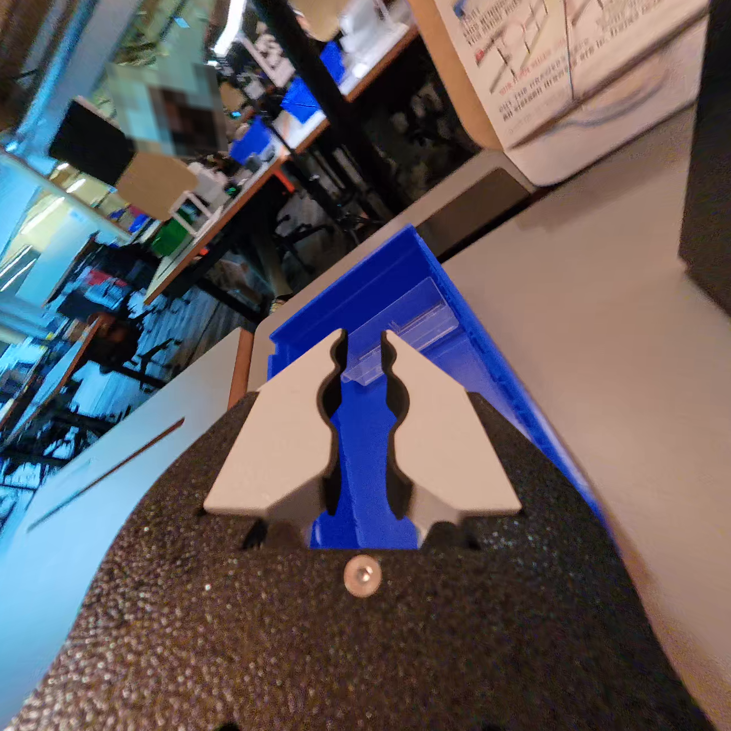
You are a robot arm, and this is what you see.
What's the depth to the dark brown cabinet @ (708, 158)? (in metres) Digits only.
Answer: 0.163
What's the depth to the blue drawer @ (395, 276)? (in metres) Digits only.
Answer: 0.346
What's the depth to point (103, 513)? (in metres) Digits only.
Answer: 0.655
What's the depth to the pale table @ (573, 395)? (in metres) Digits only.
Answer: 0.243
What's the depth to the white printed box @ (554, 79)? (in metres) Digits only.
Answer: 0.247
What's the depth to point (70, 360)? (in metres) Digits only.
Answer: 2.401
